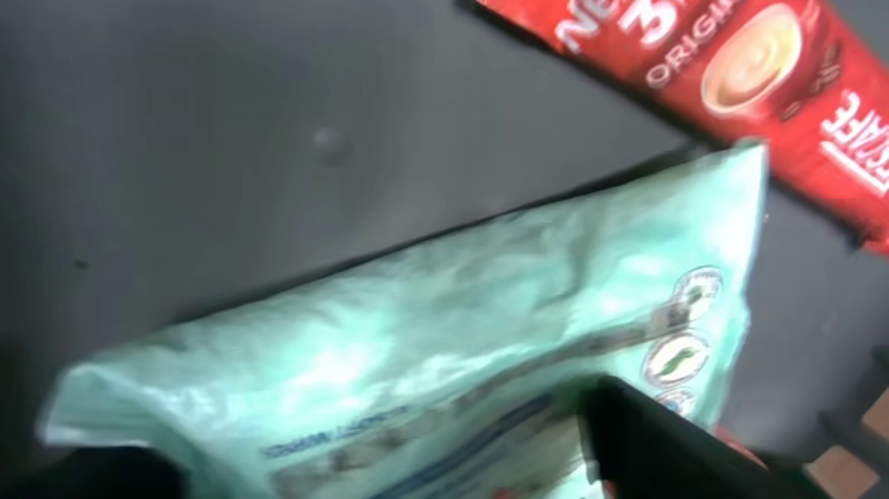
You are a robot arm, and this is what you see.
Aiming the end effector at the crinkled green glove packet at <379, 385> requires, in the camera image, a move up.
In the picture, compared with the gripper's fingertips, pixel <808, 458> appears lower.
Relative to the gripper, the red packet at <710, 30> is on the right.
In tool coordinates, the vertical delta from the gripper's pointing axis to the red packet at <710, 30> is 2.6 in up.
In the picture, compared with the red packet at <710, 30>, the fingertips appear lower.
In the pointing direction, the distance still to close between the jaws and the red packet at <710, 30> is 0.6 in.
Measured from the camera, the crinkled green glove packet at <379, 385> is 3.0 in away.
